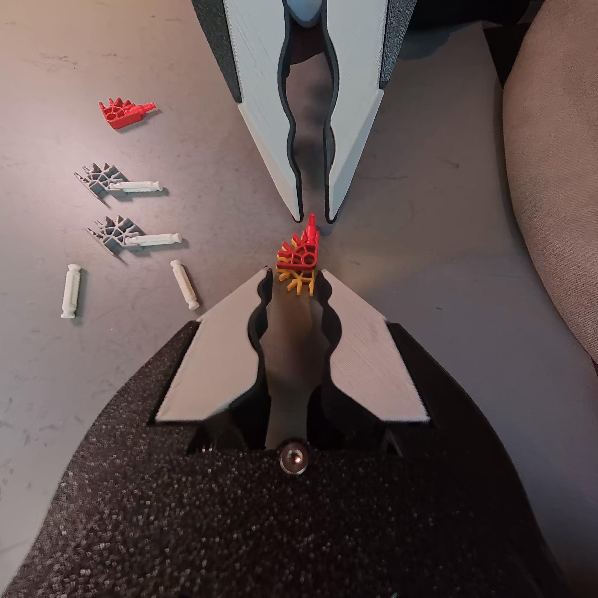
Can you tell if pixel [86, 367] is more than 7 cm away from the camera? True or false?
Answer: true
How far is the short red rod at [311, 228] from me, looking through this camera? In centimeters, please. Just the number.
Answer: 15.2
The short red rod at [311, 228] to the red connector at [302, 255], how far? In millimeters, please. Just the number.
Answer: 19
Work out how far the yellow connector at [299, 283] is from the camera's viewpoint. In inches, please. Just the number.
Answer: 5.9
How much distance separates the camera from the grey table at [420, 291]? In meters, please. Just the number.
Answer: 0.153
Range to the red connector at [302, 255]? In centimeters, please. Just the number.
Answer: 14.8
